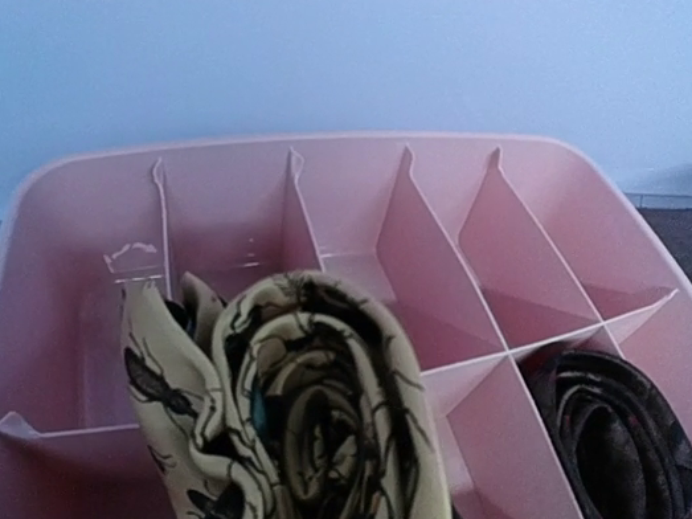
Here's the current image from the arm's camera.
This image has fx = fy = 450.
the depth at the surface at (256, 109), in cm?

About 25.3 centimeters

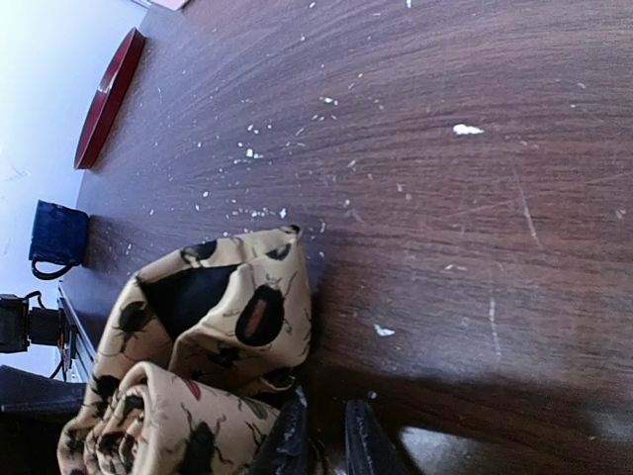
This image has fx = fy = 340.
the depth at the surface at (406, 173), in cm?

About 10.1 centimeters

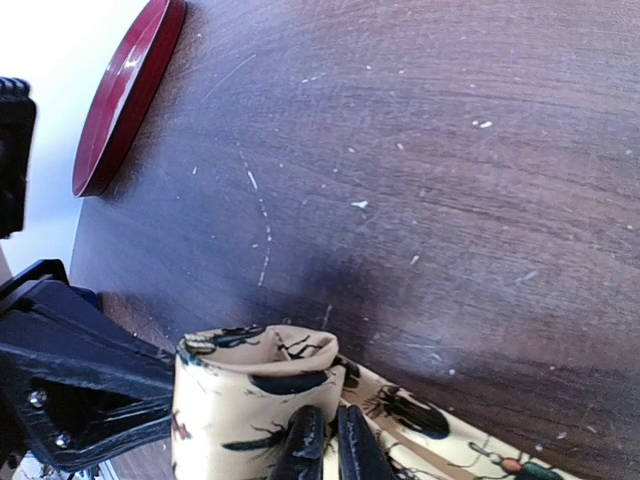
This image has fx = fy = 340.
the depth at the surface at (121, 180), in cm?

About 29.3 centimeters

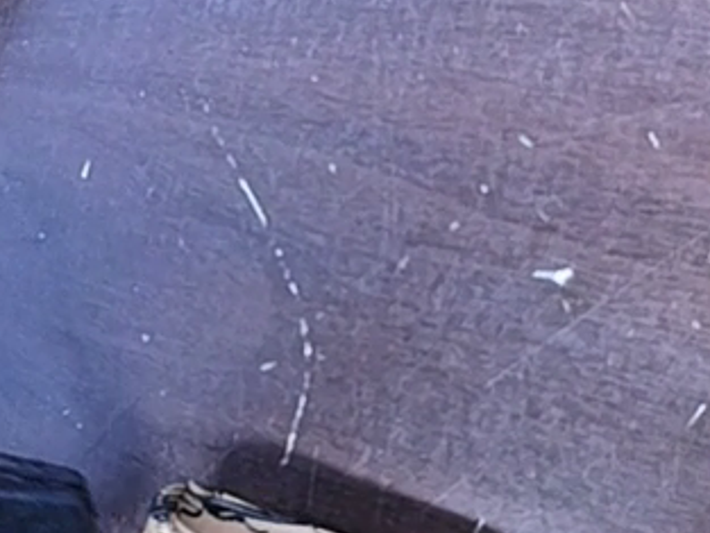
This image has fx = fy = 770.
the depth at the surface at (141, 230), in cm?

About 16.0 centimeters

